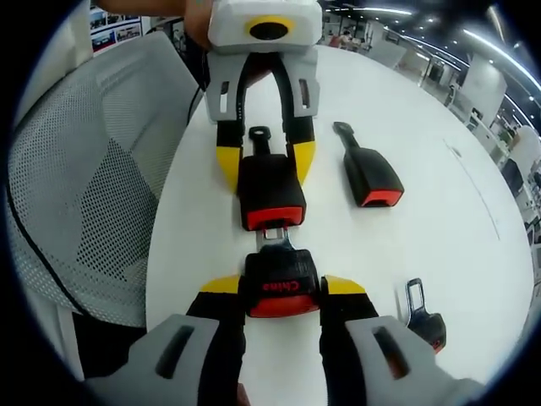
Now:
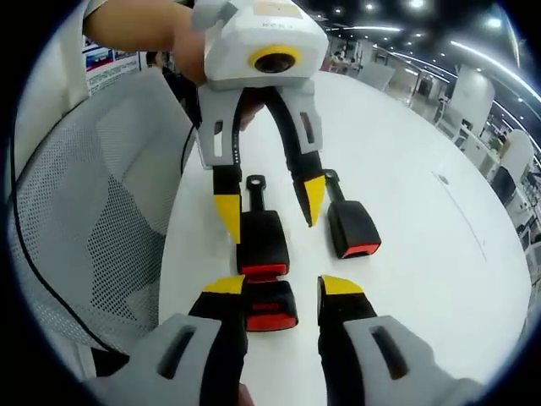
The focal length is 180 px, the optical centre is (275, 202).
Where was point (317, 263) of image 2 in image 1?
[334, 211]
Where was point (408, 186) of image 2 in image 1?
[423, 151]
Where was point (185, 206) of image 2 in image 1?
[187, 155]
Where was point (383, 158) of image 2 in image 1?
[396, 123]
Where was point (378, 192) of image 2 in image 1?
[394, 150]
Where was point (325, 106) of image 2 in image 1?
[335, 74]
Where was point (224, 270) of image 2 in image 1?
[226, 215]
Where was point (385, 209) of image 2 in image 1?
[402, 166]
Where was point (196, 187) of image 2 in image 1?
[200, 137]
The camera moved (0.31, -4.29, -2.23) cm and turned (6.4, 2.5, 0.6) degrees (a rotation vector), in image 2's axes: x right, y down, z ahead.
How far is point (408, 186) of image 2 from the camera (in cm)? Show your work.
Match in image 1: (423, 151)
Lens distortion: too large to triangulate
Depth: about 31.0 cm
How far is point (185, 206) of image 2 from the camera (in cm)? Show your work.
Match in image 1: (187, 155)
Lens distortion: too large to triangulate
Depth: about 23.2 cm
